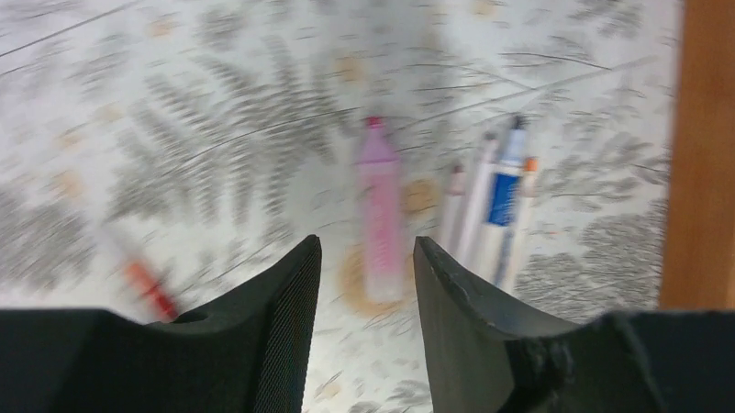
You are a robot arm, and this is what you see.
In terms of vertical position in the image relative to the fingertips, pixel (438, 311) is further down.
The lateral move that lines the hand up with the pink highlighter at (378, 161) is 0.5 centimetres right.
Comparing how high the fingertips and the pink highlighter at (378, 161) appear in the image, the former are lower.
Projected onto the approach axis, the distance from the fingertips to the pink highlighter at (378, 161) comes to 6.8 centimetres.
